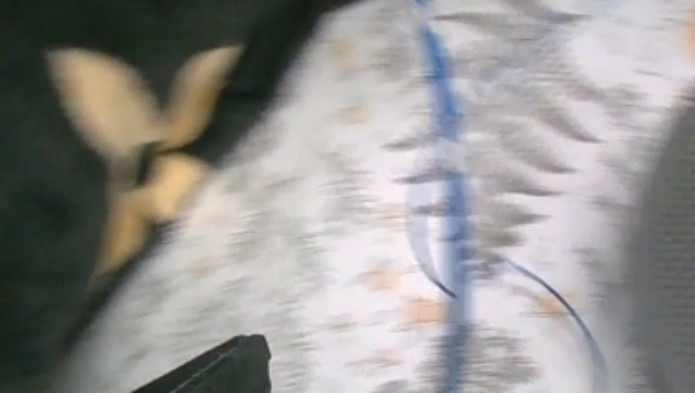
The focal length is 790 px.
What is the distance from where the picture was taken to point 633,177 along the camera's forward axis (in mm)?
338

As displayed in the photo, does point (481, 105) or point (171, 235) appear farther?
point (171, 235)

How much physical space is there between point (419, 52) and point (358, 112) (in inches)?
1.71

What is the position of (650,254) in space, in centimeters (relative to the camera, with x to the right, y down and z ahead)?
(10.4, 2.0, 25.9)

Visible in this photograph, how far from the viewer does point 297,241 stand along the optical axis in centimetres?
39.4

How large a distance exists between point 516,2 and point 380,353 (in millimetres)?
186

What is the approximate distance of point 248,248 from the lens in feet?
1.327

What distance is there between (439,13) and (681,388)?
0.781 ft

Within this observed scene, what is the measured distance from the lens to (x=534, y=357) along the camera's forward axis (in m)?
0.328

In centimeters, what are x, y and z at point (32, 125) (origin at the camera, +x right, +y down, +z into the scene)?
(-11.7, -2.6, 32.9)

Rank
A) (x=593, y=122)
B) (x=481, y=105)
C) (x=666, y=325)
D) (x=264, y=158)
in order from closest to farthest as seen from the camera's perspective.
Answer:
1. (x=666, y=325)
2. (x=593, y=122)
3. (x=481, y=105)
4. (x=264, y=158)

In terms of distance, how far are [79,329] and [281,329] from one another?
96 millimetres

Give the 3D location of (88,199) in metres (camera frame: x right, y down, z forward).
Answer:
(-0.106, 0.002, 0.359)

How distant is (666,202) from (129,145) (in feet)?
0.765

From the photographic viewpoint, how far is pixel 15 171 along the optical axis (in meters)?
0.330

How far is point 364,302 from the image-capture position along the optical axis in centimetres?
37.0

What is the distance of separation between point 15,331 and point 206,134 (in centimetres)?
12.6

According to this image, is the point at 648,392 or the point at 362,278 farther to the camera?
the point at 362,278

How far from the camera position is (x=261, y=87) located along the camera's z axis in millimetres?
420

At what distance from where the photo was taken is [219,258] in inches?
16.11

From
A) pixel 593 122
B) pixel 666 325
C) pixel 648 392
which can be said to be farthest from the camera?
pixel 593 122

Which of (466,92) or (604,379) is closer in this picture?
(604,379)

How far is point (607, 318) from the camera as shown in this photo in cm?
32.1
